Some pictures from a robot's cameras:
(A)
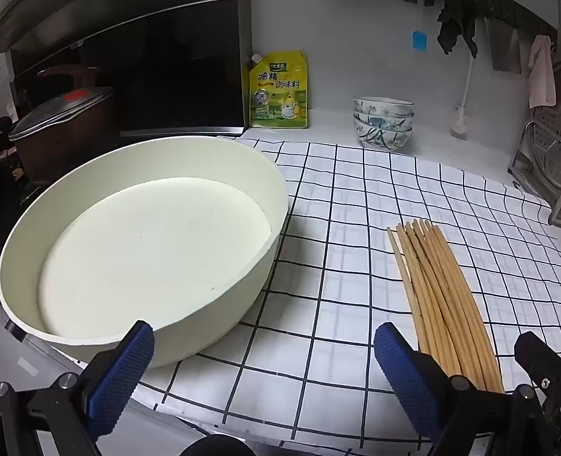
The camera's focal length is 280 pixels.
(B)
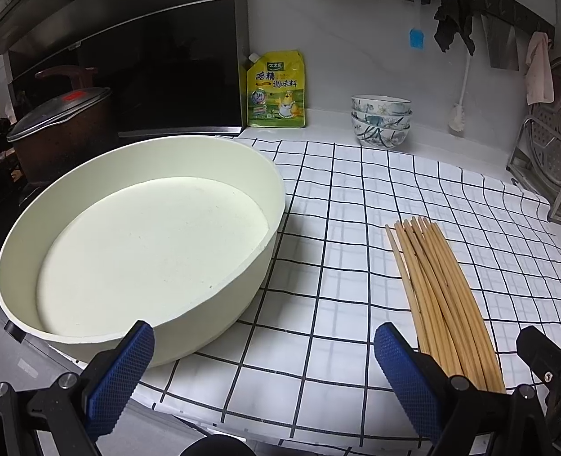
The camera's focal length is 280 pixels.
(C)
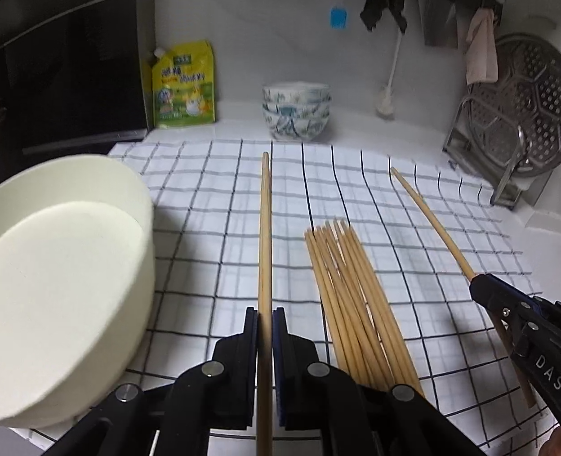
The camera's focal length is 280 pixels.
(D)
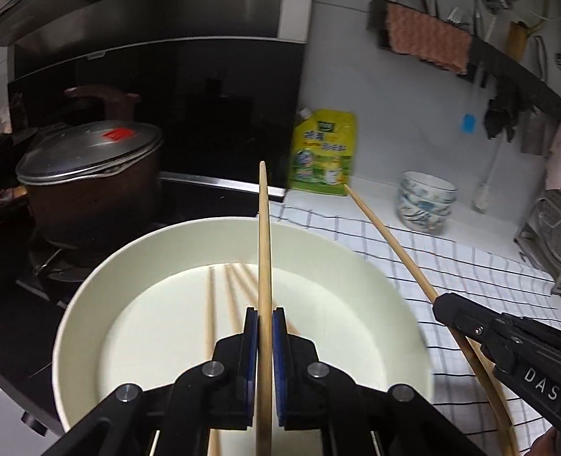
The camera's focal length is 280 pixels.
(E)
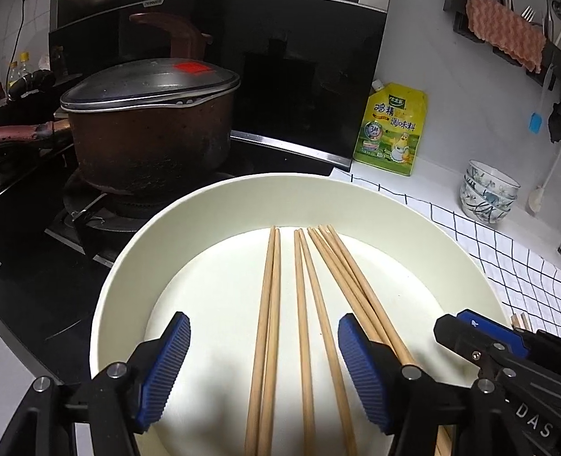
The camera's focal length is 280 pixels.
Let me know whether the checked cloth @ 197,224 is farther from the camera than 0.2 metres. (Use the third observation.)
yes
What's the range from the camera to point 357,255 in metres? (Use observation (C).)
About 0.277 metres.
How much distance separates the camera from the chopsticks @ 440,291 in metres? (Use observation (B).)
Its depth is about 0.232 metres.
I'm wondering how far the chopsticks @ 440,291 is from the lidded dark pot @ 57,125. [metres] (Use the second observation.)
I get 0.489 metres.
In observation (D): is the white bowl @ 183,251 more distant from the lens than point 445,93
no
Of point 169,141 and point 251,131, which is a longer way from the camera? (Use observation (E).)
I'd go with point 251,131.
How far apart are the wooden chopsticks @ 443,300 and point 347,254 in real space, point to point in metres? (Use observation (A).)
Roughly 0.112 metres in a straight line.
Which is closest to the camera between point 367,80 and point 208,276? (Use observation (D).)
The closer one is point 208,276.
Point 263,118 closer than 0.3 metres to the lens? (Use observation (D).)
no
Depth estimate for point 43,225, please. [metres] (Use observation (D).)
I'd say 0.224 metres.
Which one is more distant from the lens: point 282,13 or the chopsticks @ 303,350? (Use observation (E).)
Point 282,13.
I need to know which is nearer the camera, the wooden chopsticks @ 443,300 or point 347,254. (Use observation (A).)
The wooden chopsticks @ 443,300 is in front.
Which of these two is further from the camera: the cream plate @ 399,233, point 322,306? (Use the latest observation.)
It's the cream plate @ 399,233.
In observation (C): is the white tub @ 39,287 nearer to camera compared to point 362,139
yes
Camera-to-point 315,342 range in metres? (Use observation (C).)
Maybe 0.204 metres.
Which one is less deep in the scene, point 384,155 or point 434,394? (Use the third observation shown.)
Point 434,394 is nearer.
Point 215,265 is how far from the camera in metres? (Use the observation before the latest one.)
About 0.305 metres from the camera.
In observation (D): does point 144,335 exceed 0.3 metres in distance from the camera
no
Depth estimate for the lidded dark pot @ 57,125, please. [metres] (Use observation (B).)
Roughly 0.254 metres.
